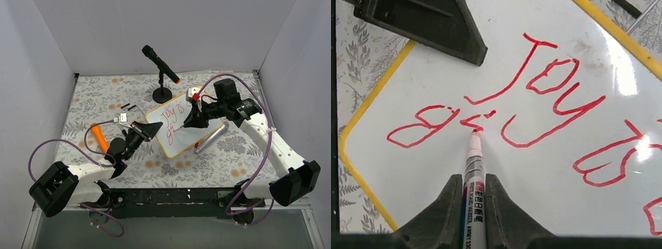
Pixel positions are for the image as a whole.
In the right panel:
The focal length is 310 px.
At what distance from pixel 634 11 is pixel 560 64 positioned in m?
0.366

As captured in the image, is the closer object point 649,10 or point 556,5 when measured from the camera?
point 556,5

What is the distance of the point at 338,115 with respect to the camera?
1.397ft

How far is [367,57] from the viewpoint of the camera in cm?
45.4

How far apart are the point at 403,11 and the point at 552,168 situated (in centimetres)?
14.0

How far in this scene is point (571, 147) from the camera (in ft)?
0.595

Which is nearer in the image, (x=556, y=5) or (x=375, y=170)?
(x=556, y=5)

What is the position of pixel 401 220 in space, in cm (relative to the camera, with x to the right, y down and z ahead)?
(-7.2, 7.2, 22.4)

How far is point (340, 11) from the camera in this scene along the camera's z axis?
0.476 m

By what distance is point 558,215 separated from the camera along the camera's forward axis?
183 mm

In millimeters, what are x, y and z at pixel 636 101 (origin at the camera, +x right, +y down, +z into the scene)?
(75, -12, 170)

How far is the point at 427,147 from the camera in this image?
0.215 m

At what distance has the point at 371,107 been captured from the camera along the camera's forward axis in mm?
231

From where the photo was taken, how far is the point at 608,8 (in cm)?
48.7

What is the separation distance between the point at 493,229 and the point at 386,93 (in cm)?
17.2

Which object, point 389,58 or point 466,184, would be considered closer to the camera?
point 466,184

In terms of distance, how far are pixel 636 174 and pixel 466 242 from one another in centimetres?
11.4
